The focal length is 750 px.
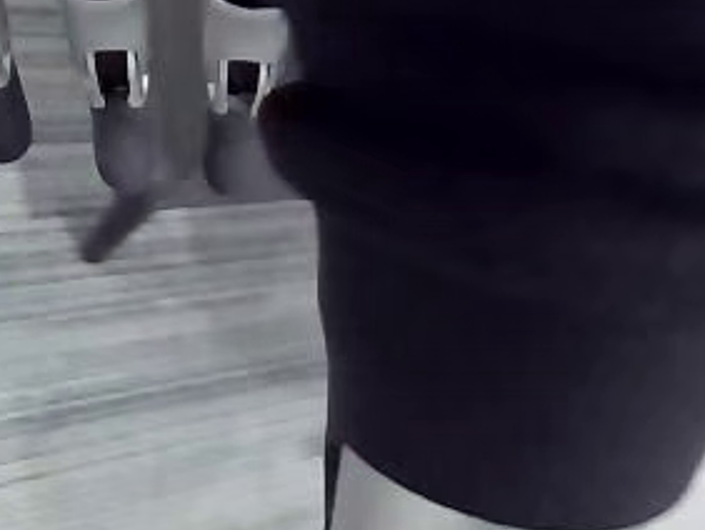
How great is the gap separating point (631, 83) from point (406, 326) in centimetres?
2.4

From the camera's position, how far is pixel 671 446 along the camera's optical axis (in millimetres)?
69

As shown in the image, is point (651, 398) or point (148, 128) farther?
point (148, 128)

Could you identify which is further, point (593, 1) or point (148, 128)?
point (148, 128)

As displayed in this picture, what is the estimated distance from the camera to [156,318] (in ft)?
2.25

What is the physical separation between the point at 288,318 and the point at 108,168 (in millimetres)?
605

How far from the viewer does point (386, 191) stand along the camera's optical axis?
0.06 m

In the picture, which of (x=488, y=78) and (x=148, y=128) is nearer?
(x=488, y=78)

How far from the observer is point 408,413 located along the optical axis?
6.2 cm

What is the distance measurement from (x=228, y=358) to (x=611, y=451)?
680mm

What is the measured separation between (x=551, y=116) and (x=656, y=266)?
0.043 feet

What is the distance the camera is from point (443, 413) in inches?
2.35

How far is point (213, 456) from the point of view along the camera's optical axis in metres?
0.69

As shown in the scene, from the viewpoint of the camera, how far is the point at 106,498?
2.026 ft

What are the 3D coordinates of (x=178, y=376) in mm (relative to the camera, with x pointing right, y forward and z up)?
(-164, 686, -104)

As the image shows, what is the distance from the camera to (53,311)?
24.83 inches

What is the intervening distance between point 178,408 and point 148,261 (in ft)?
0.46

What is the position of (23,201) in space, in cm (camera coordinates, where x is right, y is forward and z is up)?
(-29.1, 63.7, 5.6)

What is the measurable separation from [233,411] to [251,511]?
0.10 metres

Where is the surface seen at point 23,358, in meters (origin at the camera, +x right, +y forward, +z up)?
(-0.278, 0.606, -0.079)

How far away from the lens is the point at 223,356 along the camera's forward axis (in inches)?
28.25
